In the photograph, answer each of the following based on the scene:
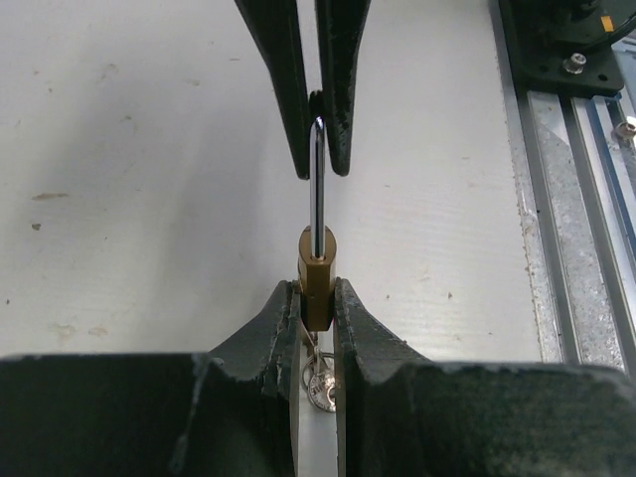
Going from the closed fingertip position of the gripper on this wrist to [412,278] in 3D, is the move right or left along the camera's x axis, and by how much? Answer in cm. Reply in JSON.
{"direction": "right", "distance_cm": 4.4}

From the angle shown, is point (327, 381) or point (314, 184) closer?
point (314, 184)

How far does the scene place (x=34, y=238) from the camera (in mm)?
172

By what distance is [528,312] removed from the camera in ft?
0.583

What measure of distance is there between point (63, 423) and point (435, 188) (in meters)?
0.198

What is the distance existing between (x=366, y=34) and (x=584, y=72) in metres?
0.145

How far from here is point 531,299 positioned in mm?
181

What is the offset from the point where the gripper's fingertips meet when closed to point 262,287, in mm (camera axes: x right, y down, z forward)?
(-25, 2, 22)

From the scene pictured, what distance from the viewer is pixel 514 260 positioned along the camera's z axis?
18.9cm

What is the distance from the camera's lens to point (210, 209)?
0.187 meters

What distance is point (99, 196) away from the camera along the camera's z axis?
7.28 inches

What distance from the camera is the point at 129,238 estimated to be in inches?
6.95

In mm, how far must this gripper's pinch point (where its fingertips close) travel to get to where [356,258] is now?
39

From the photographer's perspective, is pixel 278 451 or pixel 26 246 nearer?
pixel 278 451

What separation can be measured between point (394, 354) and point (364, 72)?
207mm

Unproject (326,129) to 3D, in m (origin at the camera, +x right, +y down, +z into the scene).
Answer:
(0.002, -0.031, 0.108)

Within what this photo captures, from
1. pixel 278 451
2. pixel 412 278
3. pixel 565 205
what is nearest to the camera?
pixel 278 451

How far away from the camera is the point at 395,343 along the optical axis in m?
0.087

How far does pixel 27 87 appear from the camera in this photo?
211 mm

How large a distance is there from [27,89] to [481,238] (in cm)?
25.4

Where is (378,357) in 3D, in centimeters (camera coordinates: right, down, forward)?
(1.2, 2.3, 7.7)

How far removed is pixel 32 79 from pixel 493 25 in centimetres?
29.9

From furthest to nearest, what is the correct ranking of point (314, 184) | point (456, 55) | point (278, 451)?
point (456, 55) → point (314, 184) → point (278, 451)

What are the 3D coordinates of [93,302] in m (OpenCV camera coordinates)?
(-0.094, 0.025, 0.162)

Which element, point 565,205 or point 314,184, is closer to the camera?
point 314,184

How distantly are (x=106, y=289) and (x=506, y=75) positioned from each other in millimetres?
267

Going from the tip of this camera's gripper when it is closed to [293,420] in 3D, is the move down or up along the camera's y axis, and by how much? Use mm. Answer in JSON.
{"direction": "down", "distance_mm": 28}
